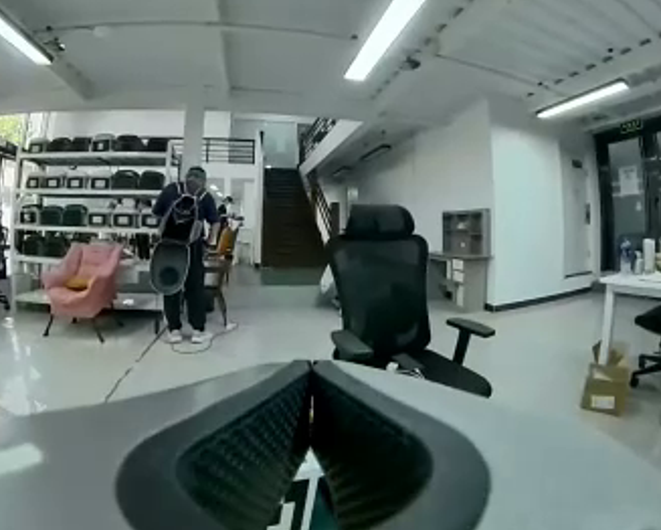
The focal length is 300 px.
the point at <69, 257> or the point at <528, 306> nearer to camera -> It's the point at <69, 257>.
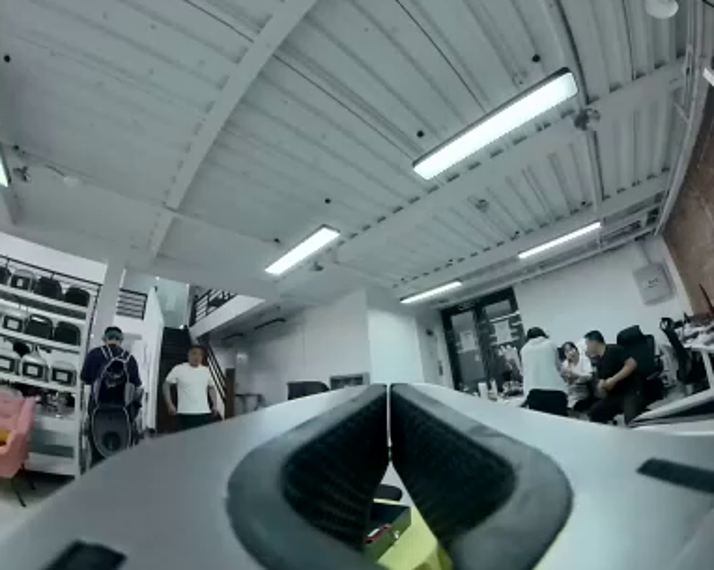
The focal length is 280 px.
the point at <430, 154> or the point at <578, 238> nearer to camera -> It's the point at <430, 154>.
